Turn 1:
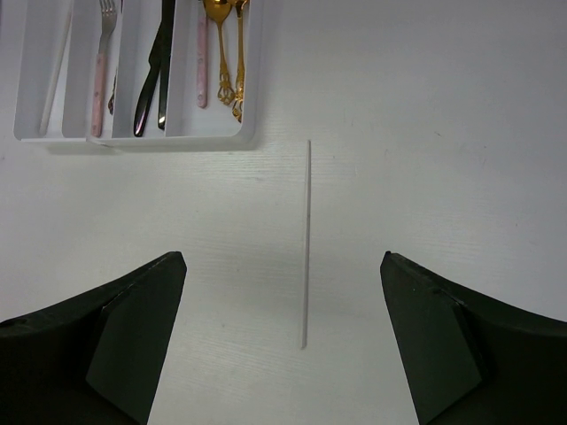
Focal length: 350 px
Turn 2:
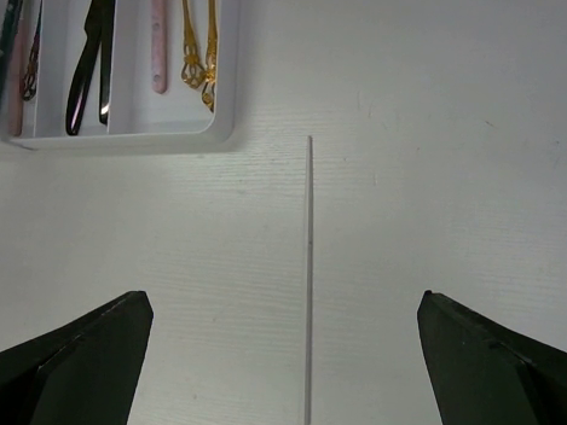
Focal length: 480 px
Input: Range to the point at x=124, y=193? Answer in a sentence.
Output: From where the picture was taken, the point at x=124, y=193 is about 43.8 cm away.
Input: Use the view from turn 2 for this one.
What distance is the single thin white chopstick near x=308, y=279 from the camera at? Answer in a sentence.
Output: The single thin white chopstick near x=308, y=279 has a depth from the camera of 37.9 cm.
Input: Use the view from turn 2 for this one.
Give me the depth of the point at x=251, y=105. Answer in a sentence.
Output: The estimated depth of the point at x=251, y=105 from the camera is 40.9 cm.
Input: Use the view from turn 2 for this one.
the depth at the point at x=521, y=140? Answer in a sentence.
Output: The point at x=521, y=140 lies at roughly 34.3 cm from the camera.
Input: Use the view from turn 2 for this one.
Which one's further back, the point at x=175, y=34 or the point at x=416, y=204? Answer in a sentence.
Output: When the point at x=175, y=34 and the point at x=416, y=204 are compared by camera distance, the farther is the point at x=175, y=34.
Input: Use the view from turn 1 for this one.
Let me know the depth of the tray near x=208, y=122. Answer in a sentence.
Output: The range from the camera to the tray near x=208, y=122 is 43.5 cm.
